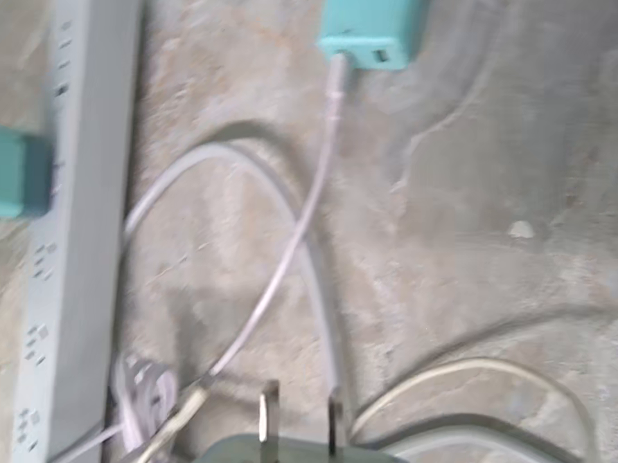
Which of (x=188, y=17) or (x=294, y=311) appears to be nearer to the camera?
(x=294, y=311)

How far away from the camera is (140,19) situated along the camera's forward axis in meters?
0.29

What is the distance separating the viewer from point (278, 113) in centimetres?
25.1

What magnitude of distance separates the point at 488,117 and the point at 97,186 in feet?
0.67

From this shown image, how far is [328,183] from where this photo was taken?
0.773 ft

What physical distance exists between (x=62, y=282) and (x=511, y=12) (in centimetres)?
24.9

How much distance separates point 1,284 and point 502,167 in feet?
1.01

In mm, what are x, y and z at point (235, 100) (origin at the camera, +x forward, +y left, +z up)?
(261, 40, 65)

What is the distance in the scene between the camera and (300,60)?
0.25 m

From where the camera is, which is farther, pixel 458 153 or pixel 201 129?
pixel 201 129

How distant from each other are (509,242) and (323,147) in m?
0.09

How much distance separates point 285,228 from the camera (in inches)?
9.44

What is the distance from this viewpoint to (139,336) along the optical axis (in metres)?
0.26

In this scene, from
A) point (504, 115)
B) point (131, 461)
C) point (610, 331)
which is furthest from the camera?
point (131, 461)

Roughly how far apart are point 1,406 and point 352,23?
298 millimetres

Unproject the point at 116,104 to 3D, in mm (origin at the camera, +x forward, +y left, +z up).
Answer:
(273, 111, 67)

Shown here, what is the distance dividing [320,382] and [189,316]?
0.267 feet

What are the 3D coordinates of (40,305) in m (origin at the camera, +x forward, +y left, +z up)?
(0.249, 0.149, -0.039)

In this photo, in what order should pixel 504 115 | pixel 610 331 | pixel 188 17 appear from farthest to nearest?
1. pixel 188 17
2. pixel 504 115
3. pixel 610 331

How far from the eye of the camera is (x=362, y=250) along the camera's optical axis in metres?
0.23

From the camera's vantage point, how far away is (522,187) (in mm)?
207

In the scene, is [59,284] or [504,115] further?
[59,284]

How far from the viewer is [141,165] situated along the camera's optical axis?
0.28 meters
